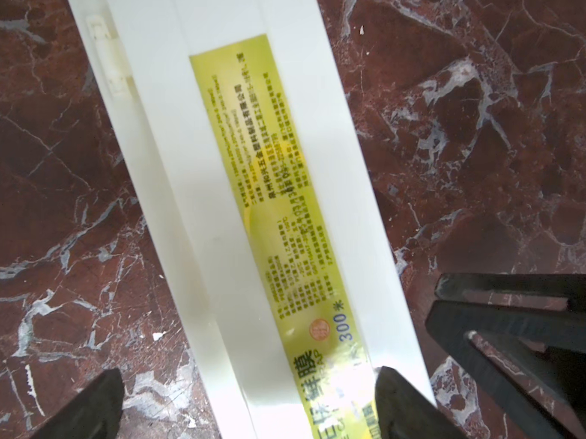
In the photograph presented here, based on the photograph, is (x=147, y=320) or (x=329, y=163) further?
(x=147, y=320)

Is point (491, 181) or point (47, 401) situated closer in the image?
point (47, 401)

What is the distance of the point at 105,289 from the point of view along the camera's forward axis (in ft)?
0.546

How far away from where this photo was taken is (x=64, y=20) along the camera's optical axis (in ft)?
0.518

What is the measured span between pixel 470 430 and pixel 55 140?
36.1cm

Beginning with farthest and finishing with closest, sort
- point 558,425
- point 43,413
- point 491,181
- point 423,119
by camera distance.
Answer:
point 491,181 → point 423,119 → point 43,413 → point 558,425

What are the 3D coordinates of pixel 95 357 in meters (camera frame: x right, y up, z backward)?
(-0.125, -0.082, -0.165)

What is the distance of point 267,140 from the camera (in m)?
0.119

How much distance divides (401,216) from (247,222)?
0.488 feet

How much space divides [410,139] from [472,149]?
55mm

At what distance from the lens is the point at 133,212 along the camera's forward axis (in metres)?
0.171

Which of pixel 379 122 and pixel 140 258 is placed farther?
pixel 379 122

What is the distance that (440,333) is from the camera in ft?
0.474

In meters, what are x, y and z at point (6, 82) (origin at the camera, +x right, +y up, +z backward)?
(-0.172, 0.078, -0.148)

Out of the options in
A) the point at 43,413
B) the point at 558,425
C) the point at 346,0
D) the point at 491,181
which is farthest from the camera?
the point at 491,181

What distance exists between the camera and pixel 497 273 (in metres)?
0.259

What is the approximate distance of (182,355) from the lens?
0.597 feet

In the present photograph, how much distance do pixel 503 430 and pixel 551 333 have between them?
20.0 cm

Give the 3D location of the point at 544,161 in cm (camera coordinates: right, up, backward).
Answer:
(20.0, 4.5, -27.3)

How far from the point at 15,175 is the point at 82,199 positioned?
4.0 cm

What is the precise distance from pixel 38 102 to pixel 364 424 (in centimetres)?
24.1

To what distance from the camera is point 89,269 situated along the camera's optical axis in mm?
163

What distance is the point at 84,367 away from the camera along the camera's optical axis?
6.40 inches
